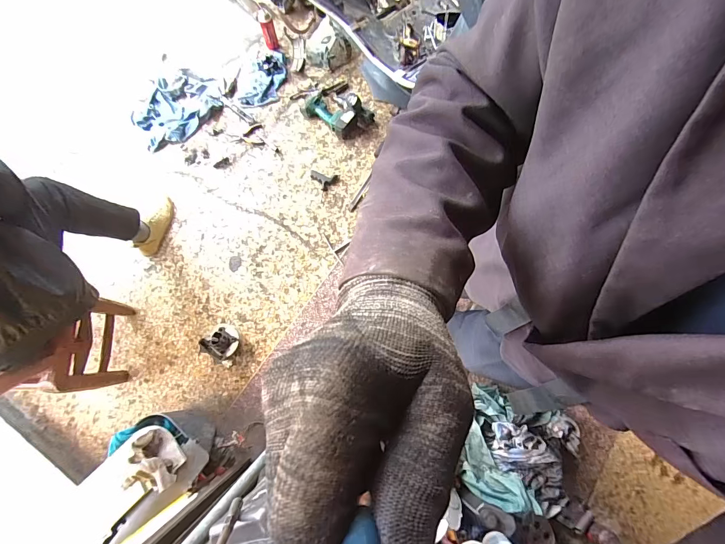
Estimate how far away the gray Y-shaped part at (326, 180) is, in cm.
145.3
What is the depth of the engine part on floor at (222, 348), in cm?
121.7
